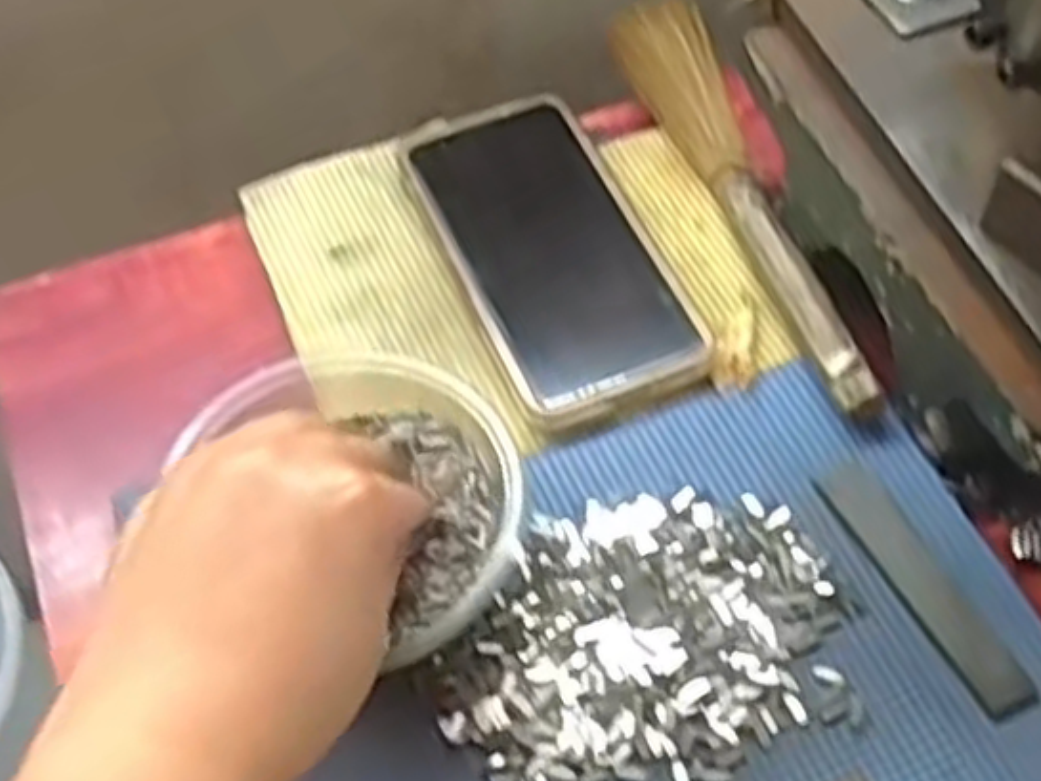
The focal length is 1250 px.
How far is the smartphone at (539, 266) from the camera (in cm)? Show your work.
Opposite edges: (486, 111), (635, 407)
Physical size across the line of sight ≈ 13.0 cm
Size in the image = √((635 - 486)² + (407 - 111)²) = 331 px
Distance from the camera = focal length × physical size / size in the image = 1250 × 13.0 / 331 = 49.1 cm
